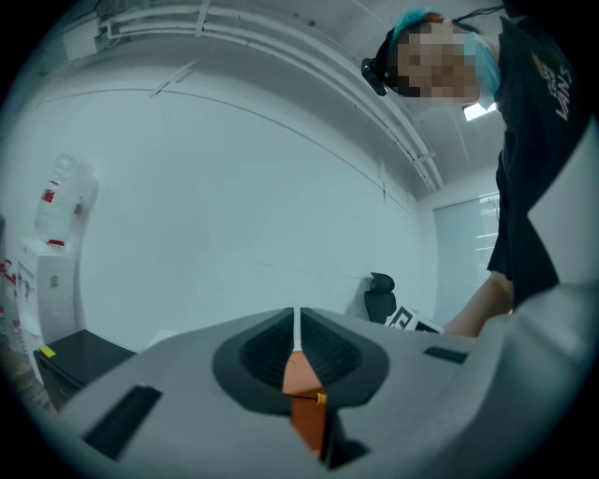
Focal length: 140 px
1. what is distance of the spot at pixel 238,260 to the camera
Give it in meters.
0.712m.
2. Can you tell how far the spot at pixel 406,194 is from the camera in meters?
2.115m.
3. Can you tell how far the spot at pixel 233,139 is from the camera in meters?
0.782m.
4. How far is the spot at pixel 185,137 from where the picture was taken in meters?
0.626m.
